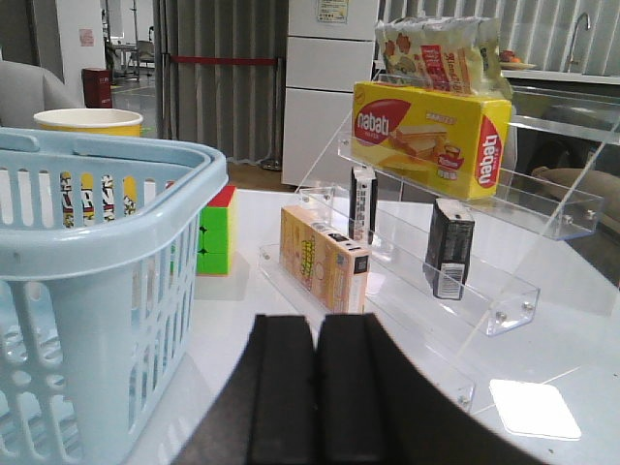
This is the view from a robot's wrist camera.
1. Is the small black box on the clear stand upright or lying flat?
The small black box is standing upright.
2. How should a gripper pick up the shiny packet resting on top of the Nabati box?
Pinch it gently, since the soft wrapper can crumple and its contents could be crushed.
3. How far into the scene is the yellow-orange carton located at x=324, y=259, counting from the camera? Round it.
Estimated at 0.50 metres.
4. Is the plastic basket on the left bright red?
No, it's pale blue.
